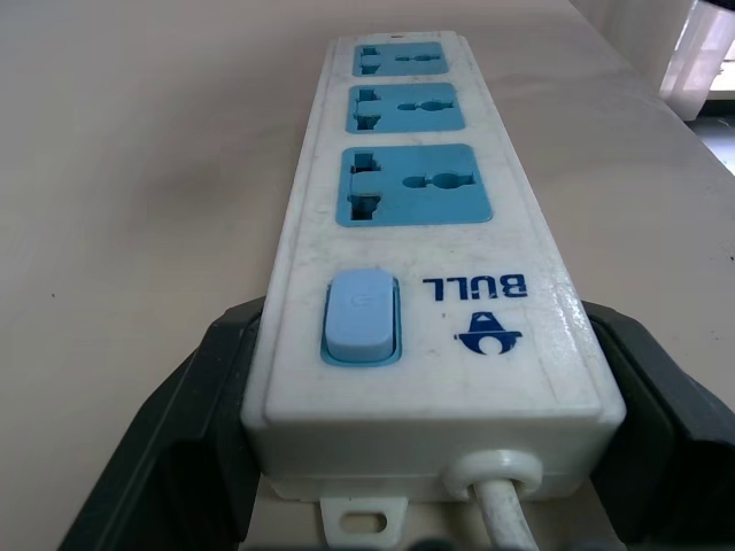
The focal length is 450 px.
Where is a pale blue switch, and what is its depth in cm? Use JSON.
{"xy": [361, 315], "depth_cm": 7.1}
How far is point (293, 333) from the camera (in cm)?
7.2
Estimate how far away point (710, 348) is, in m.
0.10
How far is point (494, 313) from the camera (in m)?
0.07
